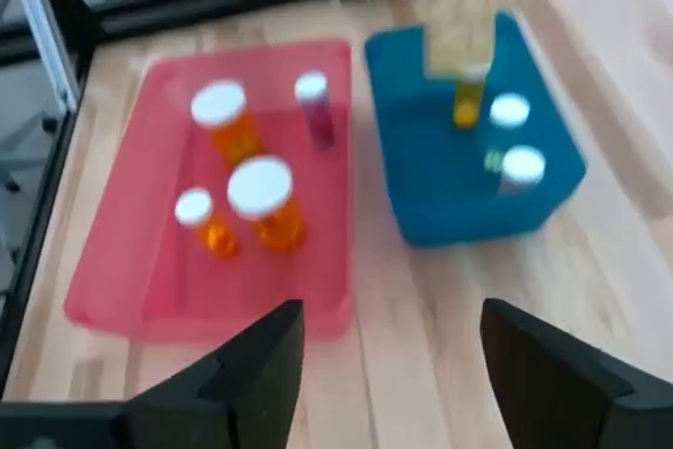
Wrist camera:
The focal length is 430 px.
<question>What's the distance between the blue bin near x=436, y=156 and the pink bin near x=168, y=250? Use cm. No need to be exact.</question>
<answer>The Euclidean distance from the blue bin near x=436, y=156 to the pink bin near x=168, y=250 measures 25 cm.</answer>
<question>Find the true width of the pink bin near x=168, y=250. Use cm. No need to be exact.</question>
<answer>The breadth of the pink bin near x=168, y=250 is about 20 cm.</answer>
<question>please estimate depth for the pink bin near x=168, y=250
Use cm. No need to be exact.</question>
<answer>The camera is separated from the pink bin near x=168, y=250 by 36 cm.</answer>
